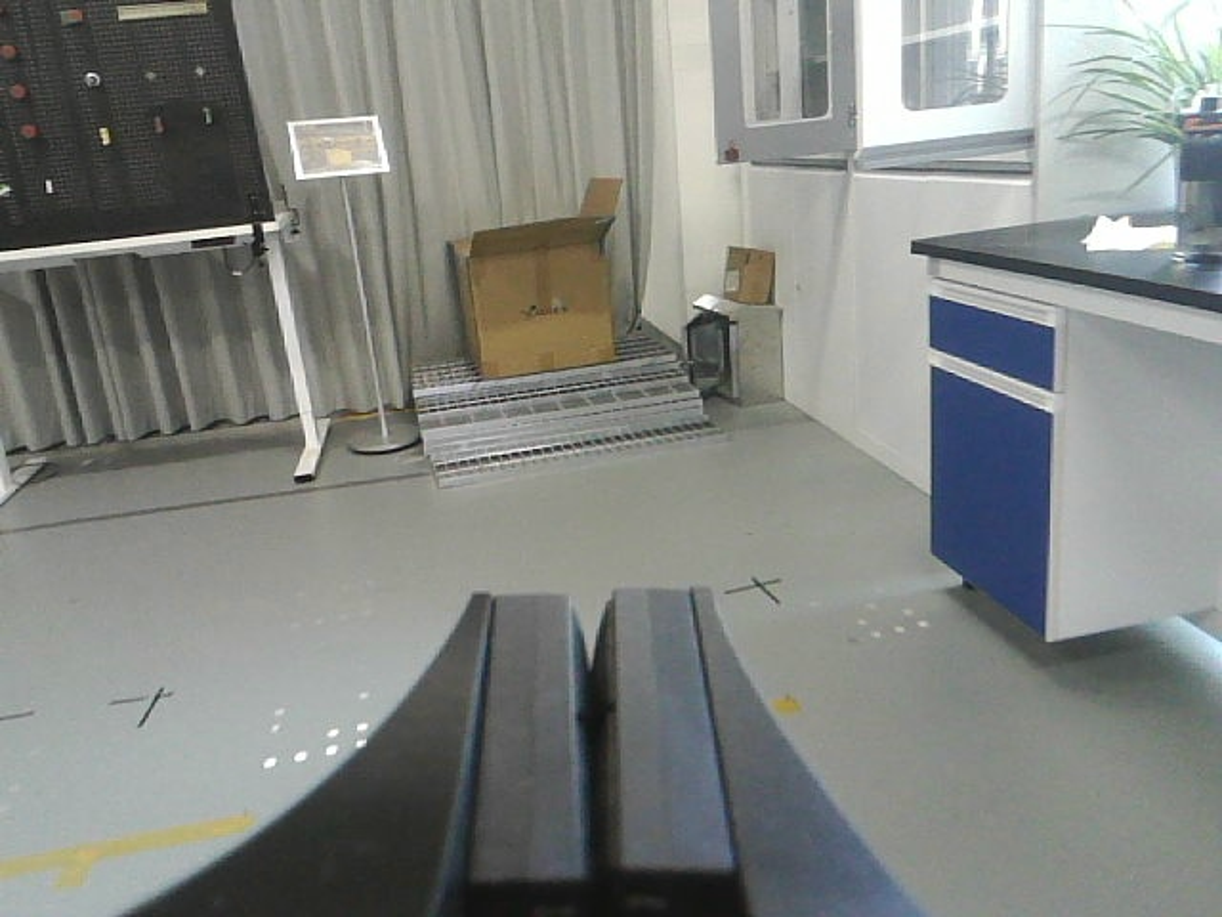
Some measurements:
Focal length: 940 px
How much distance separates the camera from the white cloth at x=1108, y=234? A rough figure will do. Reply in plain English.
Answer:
It's 161 cm away.
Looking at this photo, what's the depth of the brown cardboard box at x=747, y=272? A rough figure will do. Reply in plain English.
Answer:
It's roughly 343 cm from the lens.
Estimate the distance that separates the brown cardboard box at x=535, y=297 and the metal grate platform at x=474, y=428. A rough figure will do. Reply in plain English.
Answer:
52 cm or so.
